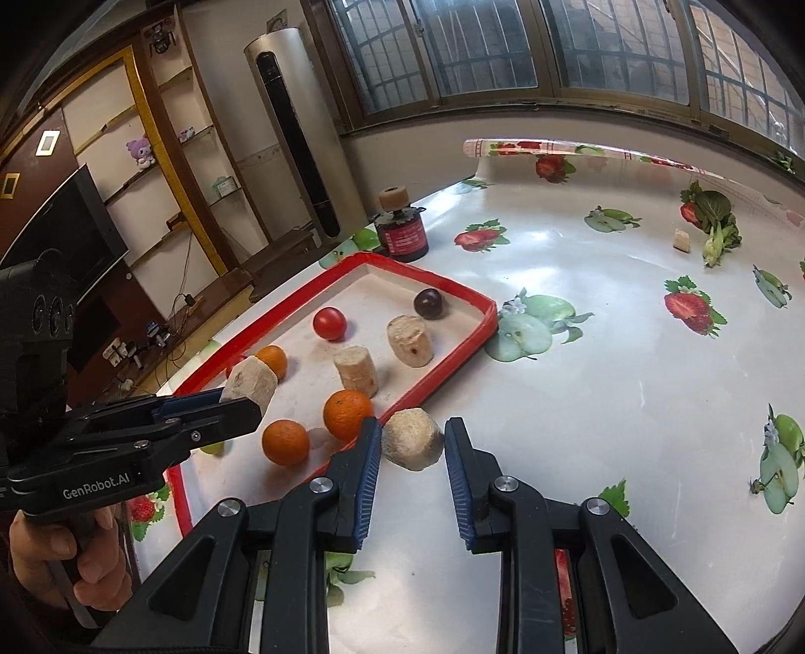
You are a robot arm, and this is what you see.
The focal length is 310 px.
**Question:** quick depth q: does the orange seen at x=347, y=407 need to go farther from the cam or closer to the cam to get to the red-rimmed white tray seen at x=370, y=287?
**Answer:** farther

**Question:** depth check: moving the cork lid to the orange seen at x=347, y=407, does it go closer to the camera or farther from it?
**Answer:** closer

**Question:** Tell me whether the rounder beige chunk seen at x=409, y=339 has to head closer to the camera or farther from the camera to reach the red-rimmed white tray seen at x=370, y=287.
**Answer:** farther

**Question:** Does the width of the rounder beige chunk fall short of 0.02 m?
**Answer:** no

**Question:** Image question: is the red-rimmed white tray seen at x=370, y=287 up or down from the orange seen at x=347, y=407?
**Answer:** up

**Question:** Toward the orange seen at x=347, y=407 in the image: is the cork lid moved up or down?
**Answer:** down

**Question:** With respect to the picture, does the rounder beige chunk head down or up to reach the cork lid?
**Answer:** up

